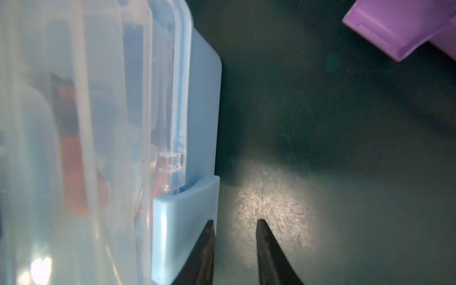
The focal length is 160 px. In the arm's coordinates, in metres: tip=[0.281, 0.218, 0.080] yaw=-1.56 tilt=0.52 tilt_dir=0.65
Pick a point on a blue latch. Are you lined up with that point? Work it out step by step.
Blue latch: pixel (182, 222)
Spot straight below the gripper: (252, 190)
Gap right in the picture ≈ -0.022 m
Gap up in the picture ≈ 0.009 m (as if seen from straight overhead; perspective puts the point's pixel below the landing spot)
Picture right, in the arm's axes = (cos(yaw), sin(yaw)) = (cos(-1.56), sin(-1.56)) = (0.011, -1.000)
Picture up, in the arm's axes = (-sin(yaw), cos(yaw)) = (1.000, 0.011)
Move = gap right × picture right + gap up × picture up = -0.022 × (0.011, -1.000) + 0.009 × (1.000, 0.011) = (0.009, 0.022) m
New position = tip + move = (0.281, 0.218) + (0.009, 0.022) = (0.290, 0.240) m
Length of the move = √(0.009² + 0.022²) = 0.024 m
Lined up (within 0.02 m)? 0.024 ≥ 0.02, so no
